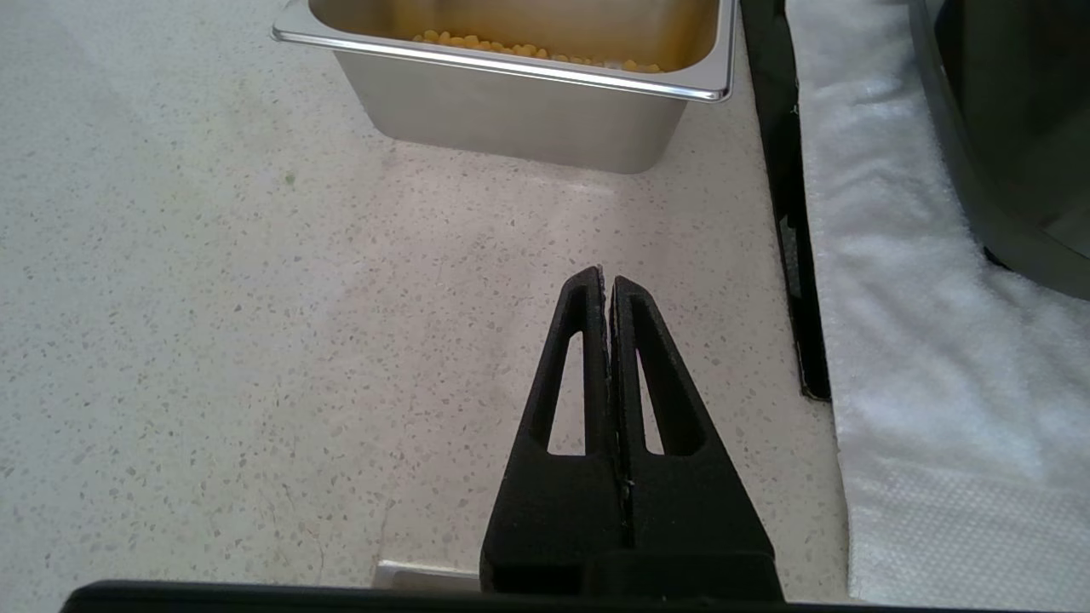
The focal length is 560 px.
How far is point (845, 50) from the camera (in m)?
0.36
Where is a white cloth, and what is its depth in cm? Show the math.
Pixel: (959, 343)
Opposite edges: (821, 318), (1054, 292)
Size in the image = sqrt((1054 - 821)^2 + (318 - 292)^2) = 234 px
Actual size: about 12.4 cm
Depth = focal length * actual size / size in the image = 560 * 12.4 / 234 = 29.7 cm
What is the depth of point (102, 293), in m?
0.30
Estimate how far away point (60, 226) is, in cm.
31.6
